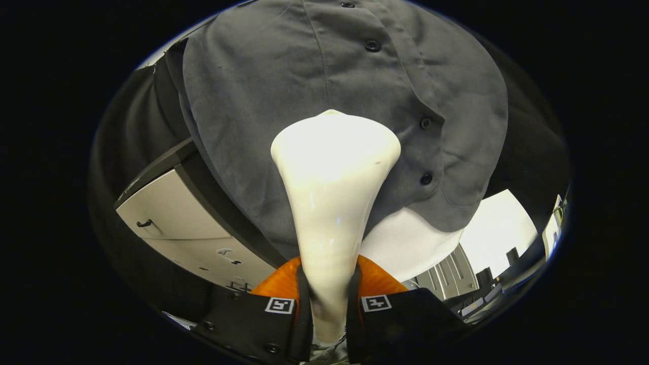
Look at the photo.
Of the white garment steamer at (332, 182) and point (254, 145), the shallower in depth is the white garment steamer at (332, 182).
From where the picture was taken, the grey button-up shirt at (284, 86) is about 11.8 centimetres away.
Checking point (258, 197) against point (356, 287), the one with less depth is point (356, 287).
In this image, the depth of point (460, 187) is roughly 17.5 centimetres.
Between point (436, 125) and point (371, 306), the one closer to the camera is point (371, 306).
